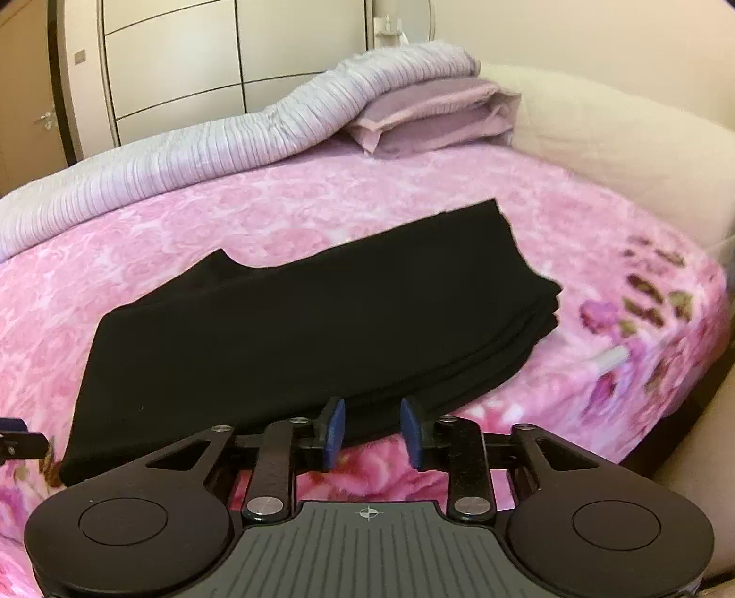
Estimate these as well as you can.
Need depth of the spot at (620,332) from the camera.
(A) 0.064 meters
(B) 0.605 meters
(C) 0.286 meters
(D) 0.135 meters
(C)
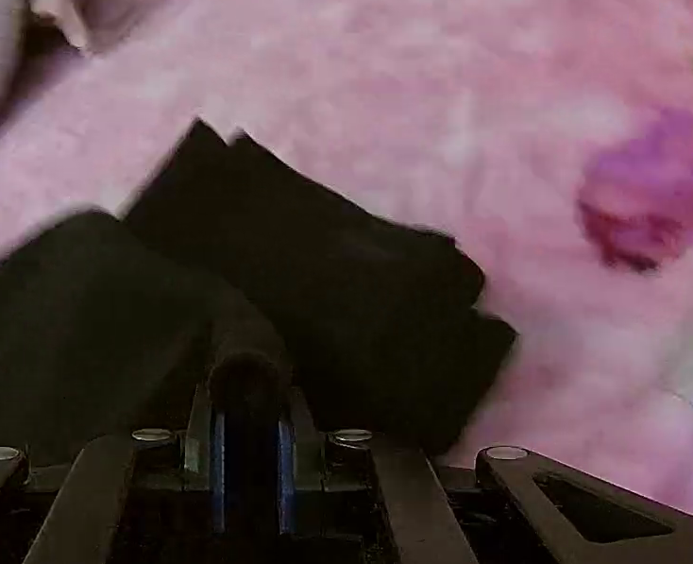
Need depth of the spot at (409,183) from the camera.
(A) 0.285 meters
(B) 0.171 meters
(A)
